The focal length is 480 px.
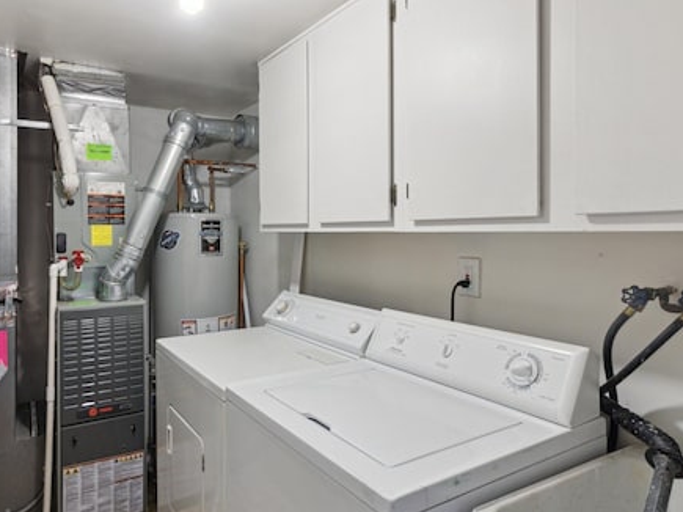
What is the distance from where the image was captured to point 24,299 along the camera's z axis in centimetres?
209

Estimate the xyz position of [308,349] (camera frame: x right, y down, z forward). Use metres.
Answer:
(-0.13, 0.36, 1.82)

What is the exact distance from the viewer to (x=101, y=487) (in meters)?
2.11

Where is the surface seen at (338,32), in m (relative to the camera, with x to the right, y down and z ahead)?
(-0.02, -0.78, 1.70)

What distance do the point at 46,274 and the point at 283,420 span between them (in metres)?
1.66

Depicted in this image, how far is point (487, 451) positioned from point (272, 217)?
135 cm

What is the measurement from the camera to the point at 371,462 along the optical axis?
3.12 feet

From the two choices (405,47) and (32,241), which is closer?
(405,47)

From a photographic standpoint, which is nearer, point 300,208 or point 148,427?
point 300,208

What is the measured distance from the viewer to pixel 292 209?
1961 millimetres

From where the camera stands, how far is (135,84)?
247cm

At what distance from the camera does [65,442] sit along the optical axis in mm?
2027

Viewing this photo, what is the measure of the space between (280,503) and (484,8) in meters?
1.30

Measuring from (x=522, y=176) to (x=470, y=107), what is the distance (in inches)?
9.3

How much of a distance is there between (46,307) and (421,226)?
1.79 meters

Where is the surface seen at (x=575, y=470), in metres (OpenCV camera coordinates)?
(0.50, 0.47, 1.11)

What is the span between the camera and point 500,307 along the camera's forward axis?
63.1 inches

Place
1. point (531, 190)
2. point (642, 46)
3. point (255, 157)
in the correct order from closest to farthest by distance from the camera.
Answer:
point (642, 46) < point (531, 190) < point (255, 157)

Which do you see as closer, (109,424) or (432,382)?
(432,382)

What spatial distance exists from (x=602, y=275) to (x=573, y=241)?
118 mm

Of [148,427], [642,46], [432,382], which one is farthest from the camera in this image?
[148,427]

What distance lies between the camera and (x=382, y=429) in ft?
3.63

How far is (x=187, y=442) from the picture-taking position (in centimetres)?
162
